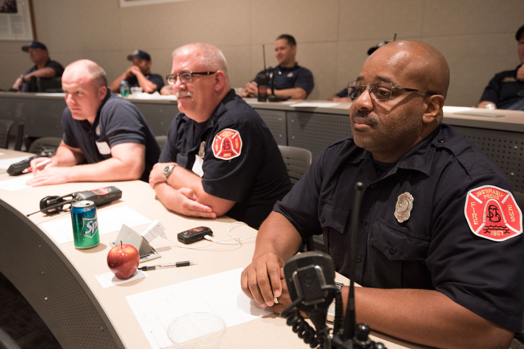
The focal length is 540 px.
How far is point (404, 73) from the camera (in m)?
1.169
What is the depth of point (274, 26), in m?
4.718
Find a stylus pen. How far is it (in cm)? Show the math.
Location: (168, 265)
Edge pixels: (138, 268), (196, 262)
Span in pixels = sqrt((196 - 138)^2 + (268 - 262)^2) = 58 px
Actual span ≈ 13.8 cm
Depth = focal length * actual span / span in pixels = 540 * 13.8 / 58 = 128.5 cm
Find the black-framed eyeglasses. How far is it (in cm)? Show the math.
Location: (377, 89)
Edge pixels: (347, 89), (435, 94)
Span in pixels = sqrt((435 - 347)^2 + (94 - 89)^2) = 88 px
Actual span ≈ 19.5 cm
Depth = focal length * actual span / span in pixels = 540 * 19.5 / 88 = 119.7 cm
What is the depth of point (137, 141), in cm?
210.2
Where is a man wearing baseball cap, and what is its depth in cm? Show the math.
Location: (139, 74)
Edge pixels: (111, 83), (160, 76)
Span in pixels = sqrt((160 - 111)^2 + (83 - 76)^2) = 49 px
Actual span ≈ 46.0 cm
Depth = focal length * actual span / span in pixels = 540 * 46.0 / 49 = 506.9 cm
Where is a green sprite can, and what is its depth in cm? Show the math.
Location: (84, 224)
Edge pixels: (82, 200), (87, 248)
Span in pixels = sqrt((87 - 82)^2 + (248 - 200)^2) = 48 px
Actual span ≈ 12.0 cm
Depth = focal length * actual span / span in pixels = 540 * 12.0 / 48 = 135.0 cm
